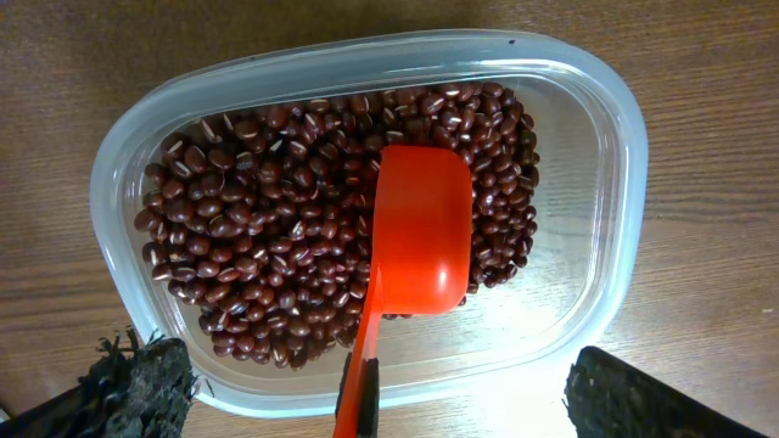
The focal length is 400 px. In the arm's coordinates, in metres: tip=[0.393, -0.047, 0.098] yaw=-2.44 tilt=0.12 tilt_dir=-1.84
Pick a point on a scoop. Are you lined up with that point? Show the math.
Scoop: at (420, 260)
Going straight down, the gripper lands at: (376, 293)
Error right in the picture ~ 0.013 m
Error up in the picture ~ 0.011 m
Picture right, in the arm's axes = (cos(yaw), sin(yaw)) = (cos(-2.44), sin(-2.44)) = (-0.764, -0.645)
Picture up, in the arm's axes = (-sin(yaw), cos(yaw)) = (0.645, -0.764)
Move = error right * picture right + error up * picture up = 0.013 * (-0.764, -0.645) + 0.011 * (0.645, -0.764) = (-0.003, -0.017) m
New position = tip + move = (0.393, -0.047) + (-0.003, -0.017) = (0.390, -0.064) m
Length of the move = sqrt((-0.003)**2 + (-0.017)**2) = 0.017 m
Lined up (within 0.02 m)? 0.017 < 0.02, so yes
